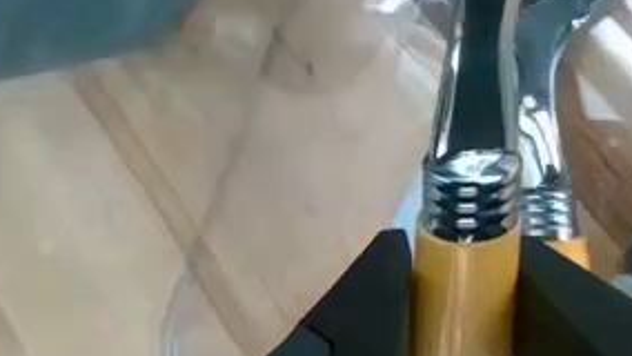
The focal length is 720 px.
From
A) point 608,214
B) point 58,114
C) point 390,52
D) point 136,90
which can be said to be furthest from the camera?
point 58,114

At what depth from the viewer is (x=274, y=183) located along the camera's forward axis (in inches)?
7.16

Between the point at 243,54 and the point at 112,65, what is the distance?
0.158ft

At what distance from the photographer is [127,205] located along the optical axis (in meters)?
0.215

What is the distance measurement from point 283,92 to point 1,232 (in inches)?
5.10

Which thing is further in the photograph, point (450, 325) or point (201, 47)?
point (201, 47)

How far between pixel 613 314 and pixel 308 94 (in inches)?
4.27

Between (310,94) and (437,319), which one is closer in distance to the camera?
(437,319)

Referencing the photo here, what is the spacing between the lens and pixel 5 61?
15.4 cm

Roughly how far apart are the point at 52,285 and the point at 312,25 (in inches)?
5.13

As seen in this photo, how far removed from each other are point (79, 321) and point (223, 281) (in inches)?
2.56

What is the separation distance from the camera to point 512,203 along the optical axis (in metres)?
0.087

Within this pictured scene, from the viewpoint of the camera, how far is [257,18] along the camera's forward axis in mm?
177

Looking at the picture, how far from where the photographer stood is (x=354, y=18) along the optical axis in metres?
0.161

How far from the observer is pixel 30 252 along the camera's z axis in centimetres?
24.7

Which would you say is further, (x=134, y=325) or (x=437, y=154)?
(x=134, y=325)

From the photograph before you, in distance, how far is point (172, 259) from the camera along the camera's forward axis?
208mm

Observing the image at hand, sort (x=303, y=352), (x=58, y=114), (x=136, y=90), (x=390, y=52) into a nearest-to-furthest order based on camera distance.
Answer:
(x=303, y=352), (x=390, y=52), (x=136, y=90), (x=58, y=114)

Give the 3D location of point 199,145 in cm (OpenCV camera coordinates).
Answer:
(-3.0, -0.9, 19.5)

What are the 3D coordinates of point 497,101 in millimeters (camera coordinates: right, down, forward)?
(22, -9, 87)

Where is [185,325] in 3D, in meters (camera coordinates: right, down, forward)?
(-0.035, 0.041, 0.208)

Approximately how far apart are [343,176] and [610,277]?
6.4 cm

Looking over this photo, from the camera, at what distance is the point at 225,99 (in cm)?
18.8
